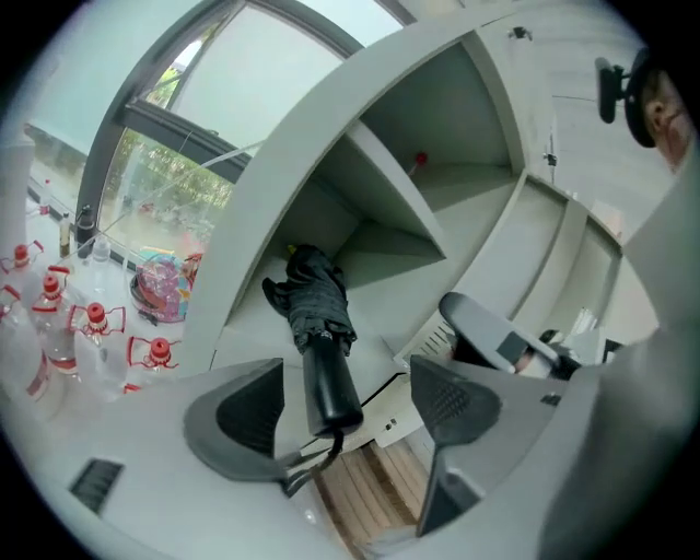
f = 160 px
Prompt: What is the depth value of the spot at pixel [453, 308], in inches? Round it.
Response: 5 in

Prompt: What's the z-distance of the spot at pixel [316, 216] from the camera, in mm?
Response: 479 mm

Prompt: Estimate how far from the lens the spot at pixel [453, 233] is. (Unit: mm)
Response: 280 mm

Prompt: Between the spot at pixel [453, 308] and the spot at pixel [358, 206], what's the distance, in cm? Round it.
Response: 41 cm

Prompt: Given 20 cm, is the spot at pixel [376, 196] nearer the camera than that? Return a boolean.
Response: false

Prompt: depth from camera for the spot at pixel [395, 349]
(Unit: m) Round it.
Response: 0.28 m

